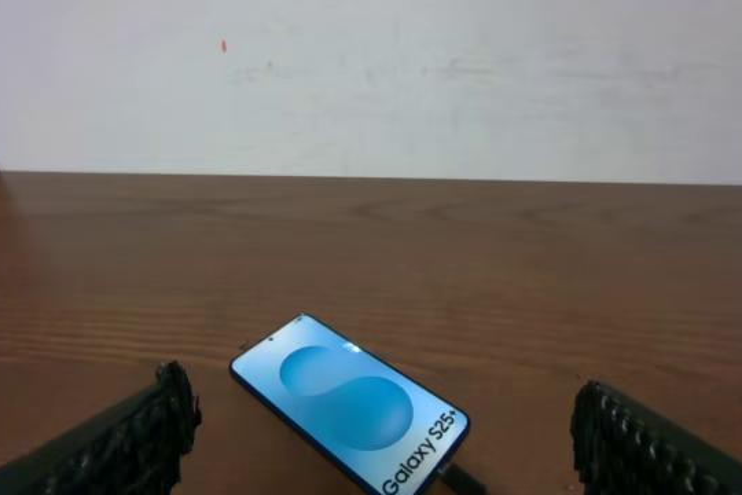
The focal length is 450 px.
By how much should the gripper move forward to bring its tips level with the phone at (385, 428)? Roughly 12.3 cm
